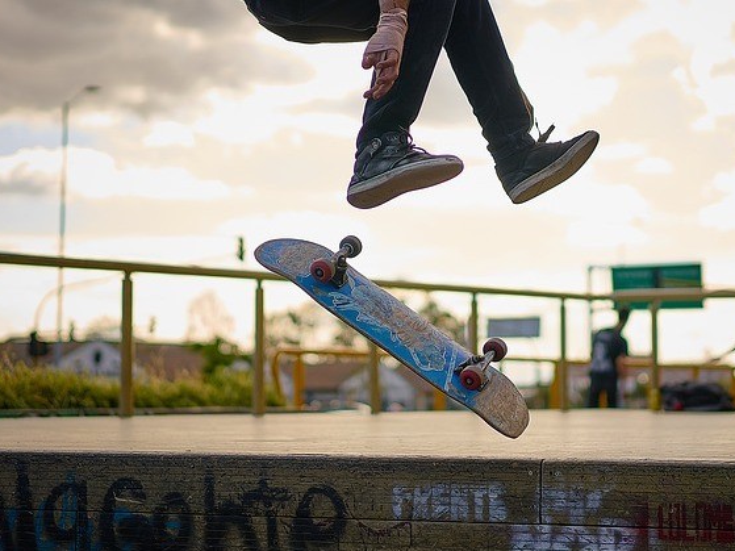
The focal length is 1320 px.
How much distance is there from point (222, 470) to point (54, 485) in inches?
19.5

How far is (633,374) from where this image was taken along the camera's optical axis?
1048 inches

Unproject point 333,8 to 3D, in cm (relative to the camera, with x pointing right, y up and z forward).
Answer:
(-10, 76, 375)

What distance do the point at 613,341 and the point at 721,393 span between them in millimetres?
3614

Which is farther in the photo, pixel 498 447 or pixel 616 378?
pixel 616 378

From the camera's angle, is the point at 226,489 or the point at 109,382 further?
the point at 109,382

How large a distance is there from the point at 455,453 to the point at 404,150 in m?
0.91

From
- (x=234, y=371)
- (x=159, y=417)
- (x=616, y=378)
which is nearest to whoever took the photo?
(x=159, y=417)

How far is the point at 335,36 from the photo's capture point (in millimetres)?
3948

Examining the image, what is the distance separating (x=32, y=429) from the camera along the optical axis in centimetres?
645

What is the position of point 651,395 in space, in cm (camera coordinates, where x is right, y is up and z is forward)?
(269, -114, 1236)

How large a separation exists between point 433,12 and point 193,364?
73.8 metres

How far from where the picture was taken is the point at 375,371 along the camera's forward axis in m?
10.7

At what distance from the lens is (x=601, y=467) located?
9.88 feet

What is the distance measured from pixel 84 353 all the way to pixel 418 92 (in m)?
74.0

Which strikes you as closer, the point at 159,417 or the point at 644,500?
the point at 644,500

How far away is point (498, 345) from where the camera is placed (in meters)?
3.97

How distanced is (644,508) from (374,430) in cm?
351

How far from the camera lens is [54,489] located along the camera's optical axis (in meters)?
3.53

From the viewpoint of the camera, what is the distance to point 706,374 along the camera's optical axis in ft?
95.7

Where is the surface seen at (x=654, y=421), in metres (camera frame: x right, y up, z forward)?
(1.87, -0.95, 8.48)

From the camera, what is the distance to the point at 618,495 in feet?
9.78

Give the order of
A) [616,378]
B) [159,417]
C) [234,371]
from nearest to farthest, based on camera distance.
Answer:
[159,417]
[616,378]
[234,371]
